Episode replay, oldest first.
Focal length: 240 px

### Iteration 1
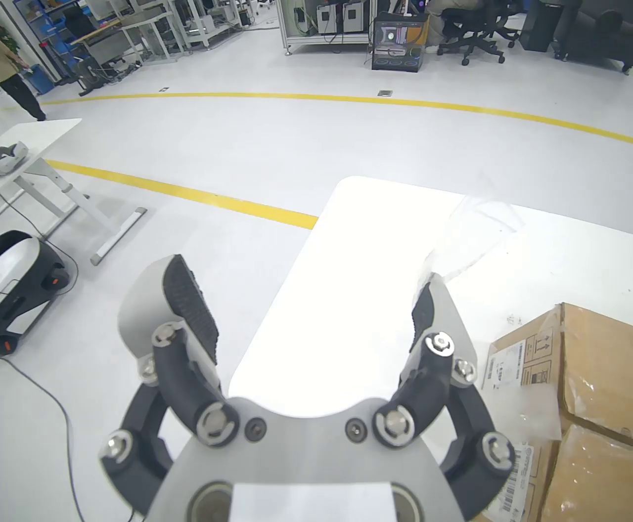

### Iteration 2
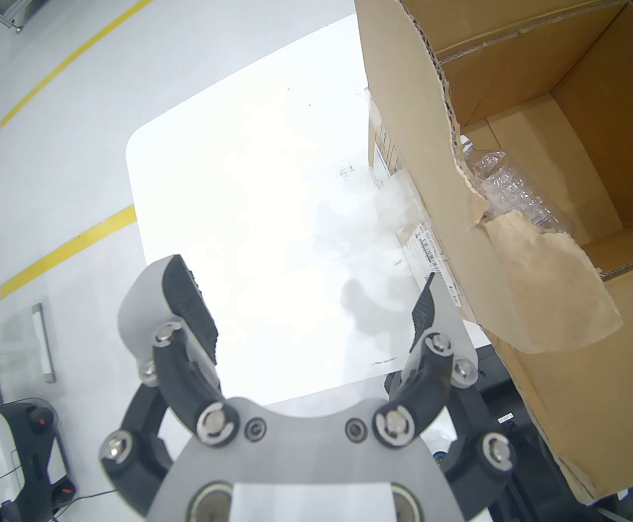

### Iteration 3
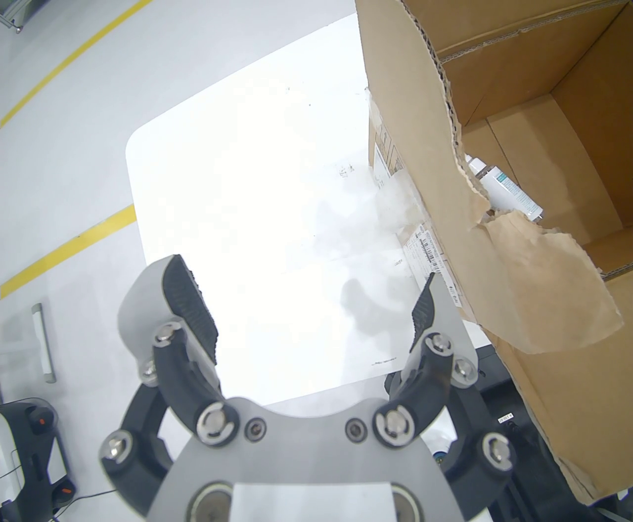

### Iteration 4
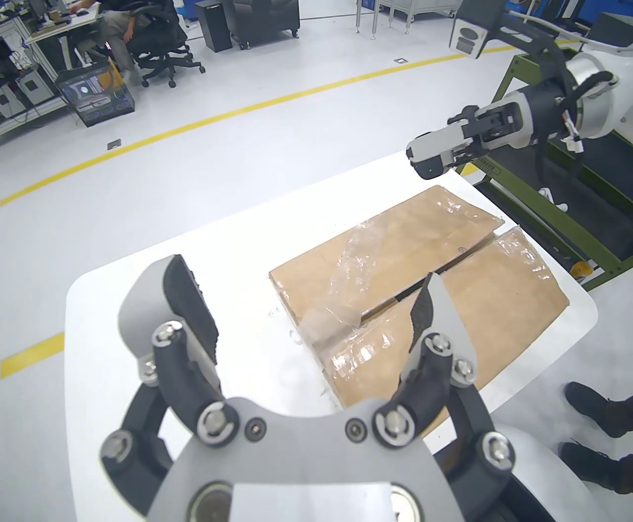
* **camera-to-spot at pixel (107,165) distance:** 1.7 m
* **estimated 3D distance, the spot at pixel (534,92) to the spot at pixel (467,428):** 0.3 m
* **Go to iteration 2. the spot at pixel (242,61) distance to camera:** 1.2 m
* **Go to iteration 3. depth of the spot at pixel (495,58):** 0.2 m
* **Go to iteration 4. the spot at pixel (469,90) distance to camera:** 2.1 m
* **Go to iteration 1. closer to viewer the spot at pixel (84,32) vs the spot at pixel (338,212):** the spot at pixel (338,212)
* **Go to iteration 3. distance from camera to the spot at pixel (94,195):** 1.3 m
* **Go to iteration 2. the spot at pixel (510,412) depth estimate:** 0.6 m
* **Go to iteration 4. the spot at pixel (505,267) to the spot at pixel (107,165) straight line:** 2.4 m
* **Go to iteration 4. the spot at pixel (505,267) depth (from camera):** 0.3 m
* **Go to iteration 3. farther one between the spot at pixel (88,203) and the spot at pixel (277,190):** the spot at pixel (88,203)
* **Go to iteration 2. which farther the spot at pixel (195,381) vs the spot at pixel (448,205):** the spot at pixel (448,205)
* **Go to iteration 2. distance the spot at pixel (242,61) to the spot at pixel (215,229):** 1.2 m
